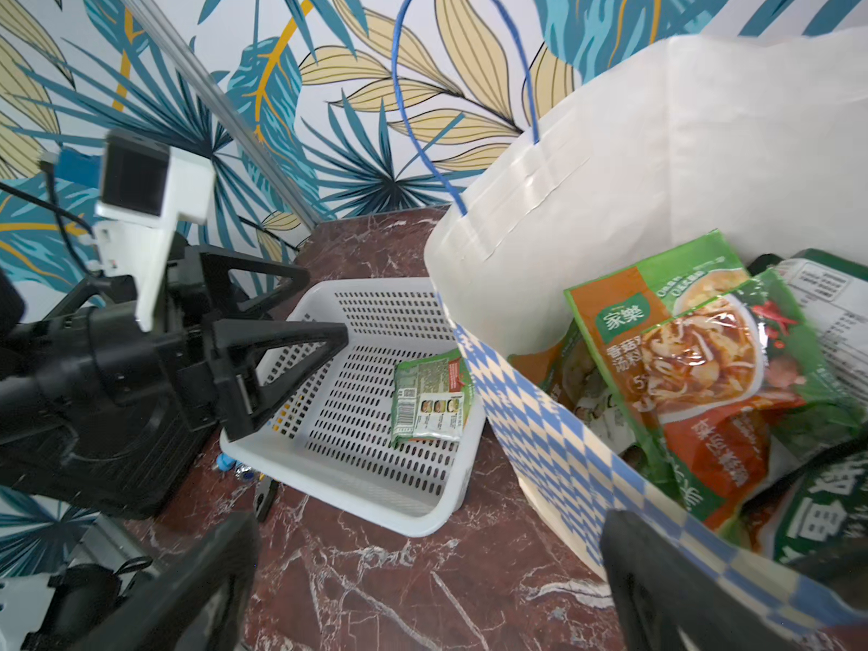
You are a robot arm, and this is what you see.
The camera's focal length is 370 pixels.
What sideways direction in this view does the bag at (789, 143) need to be moved for it to be in line with the gripper?
left
Looking at the picture, would you say the packet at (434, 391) is left or right of the bag at (789, 143)?
left
With respect to the camera, is the packet moved farther or closer when it's brought to the bag at (789, 143)?
closer
If the goal is to close the gap to the bag at (789, 143), should the gripper travel up or down in the image?
up
With the packet as the fixed target, is the bag at (789, 143) moved down or up in the image?
down
